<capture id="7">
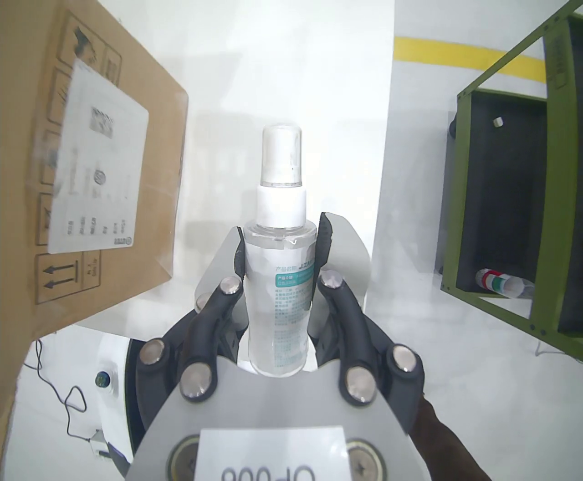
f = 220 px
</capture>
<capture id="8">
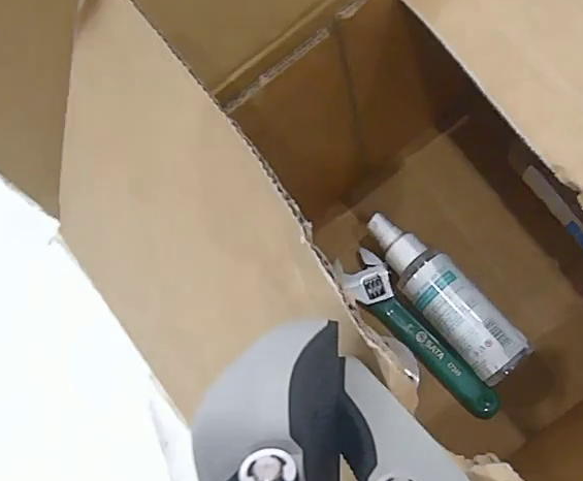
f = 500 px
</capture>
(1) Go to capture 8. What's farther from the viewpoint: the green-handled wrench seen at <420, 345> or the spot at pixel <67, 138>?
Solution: the green-handled wrench seen at <420, 345>
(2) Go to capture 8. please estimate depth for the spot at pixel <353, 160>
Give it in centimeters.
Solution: 35 cm
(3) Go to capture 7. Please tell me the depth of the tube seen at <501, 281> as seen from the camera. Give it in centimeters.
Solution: 60 cm
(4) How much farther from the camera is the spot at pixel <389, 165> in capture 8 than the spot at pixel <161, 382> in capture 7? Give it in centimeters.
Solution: 32 cm
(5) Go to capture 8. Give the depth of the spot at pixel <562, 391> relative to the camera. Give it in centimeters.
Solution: 31 cm
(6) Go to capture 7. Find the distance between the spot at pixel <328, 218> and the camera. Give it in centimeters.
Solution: 12 cm
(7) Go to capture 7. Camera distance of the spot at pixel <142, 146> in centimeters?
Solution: 20 cm
